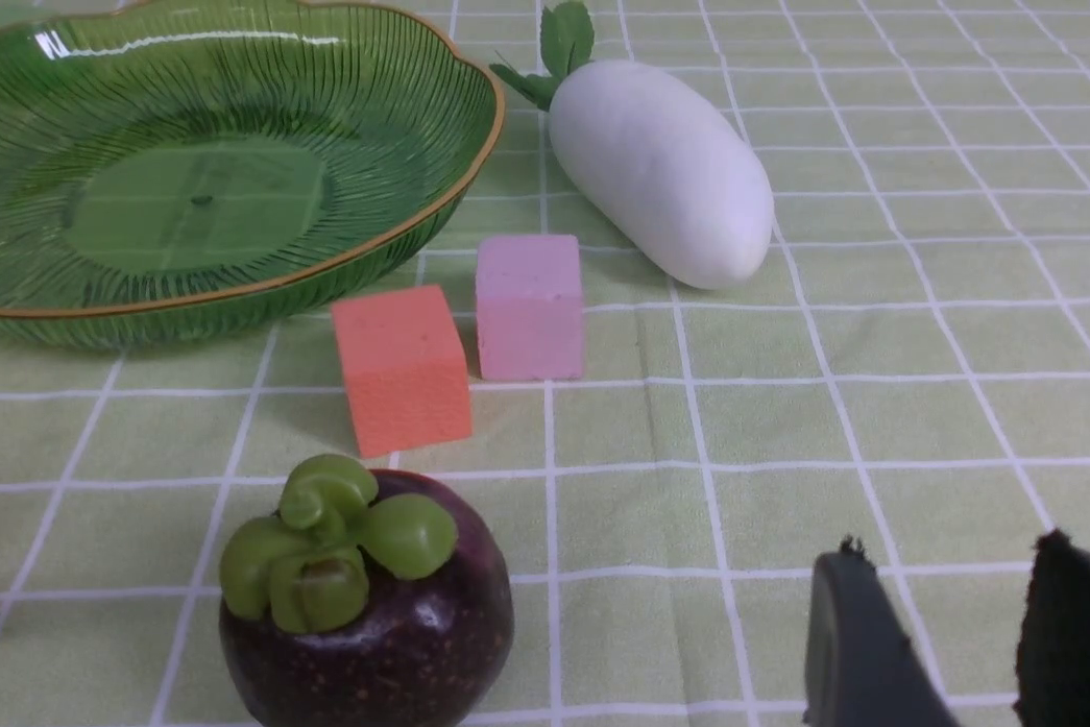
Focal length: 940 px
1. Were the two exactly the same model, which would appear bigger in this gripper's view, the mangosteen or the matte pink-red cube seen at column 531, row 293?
the mangosteen
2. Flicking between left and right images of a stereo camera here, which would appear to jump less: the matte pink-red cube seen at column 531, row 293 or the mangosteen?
the matte pink-red cube
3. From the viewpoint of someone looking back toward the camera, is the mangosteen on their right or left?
right
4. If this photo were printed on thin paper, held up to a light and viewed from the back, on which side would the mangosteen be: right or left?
right
